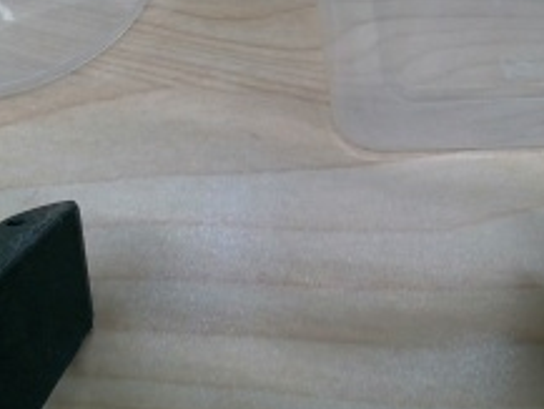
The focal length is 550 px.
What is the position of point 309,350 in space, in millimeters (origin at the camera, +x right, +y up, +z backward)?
(7, -26, -97)

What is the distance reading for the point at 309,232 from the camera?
0.11 meters

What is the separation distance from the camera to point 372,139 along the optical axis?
0.12 metres

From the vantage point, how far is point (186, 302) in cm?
10.1

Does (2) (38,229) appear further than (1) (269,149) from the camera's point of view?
No

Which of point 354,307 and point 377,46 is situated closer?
point 354,307

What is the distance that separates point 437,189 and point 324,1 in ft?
0.18

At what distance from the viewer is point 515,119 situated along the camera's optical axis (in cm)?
11.8

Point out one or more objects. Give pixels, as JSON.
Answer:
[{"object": "clear tub", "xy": [520, 48]}]

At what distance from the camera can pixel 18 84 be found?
0.12m

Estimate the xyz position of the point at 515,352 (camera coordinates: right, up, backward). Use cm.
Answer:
(4.4, -2.7, -9.6)

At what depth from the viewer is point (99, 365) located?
9.6cm

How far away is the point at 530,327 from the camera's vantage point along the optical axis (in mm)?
98

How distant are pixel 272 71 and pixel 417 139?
0.119 ft

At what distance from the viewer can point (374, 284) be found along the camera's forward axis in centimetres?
10.2
